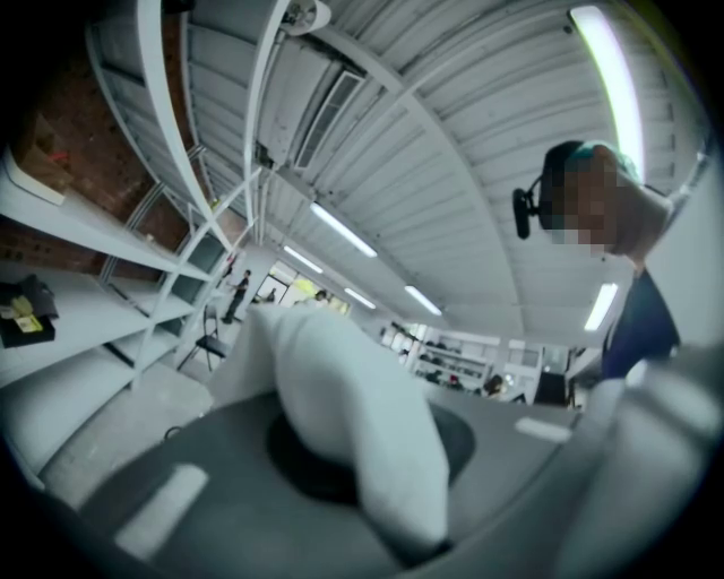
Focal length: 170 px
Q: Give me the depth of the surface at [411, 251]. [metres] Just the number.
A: 2.79
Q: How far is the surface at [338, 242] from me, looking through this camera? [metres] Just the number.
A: 3.54
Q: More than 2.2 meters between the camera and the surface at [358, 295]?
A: yep
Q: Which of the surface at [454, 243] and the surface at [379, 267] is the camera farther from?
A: surface at [379, 267]
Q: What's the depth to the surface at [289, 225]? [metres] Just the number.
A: 3.82
